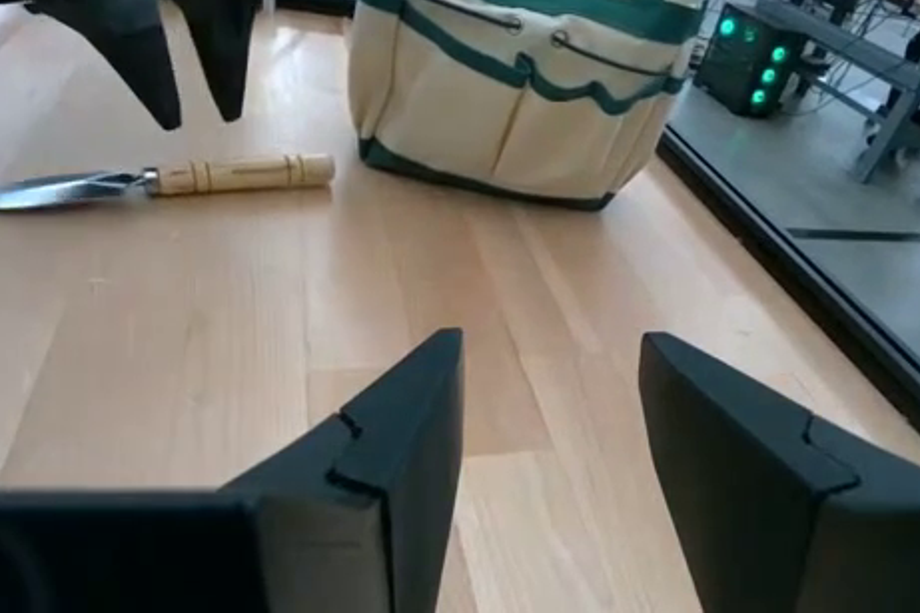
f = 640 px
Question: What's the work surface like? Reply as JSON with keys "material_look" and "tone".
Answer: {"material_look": "wood", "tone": "light"}

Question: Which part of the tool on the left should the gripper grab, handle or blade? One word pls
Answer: Handle

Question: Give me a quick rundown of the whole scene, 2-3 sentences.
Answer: A cream fabric bag with green trim and outer pockets sits toward the back, with a wooden-handled metal hand tool lying to its left. Dark gripper fingers are in the foreground, and another pair of dark pointed tips shows at the top left. Off to the right, past a black edge, there's a grey floor and a dark box with green lights.

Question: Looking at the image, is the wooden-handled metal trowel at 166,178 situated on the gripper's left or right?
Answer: left

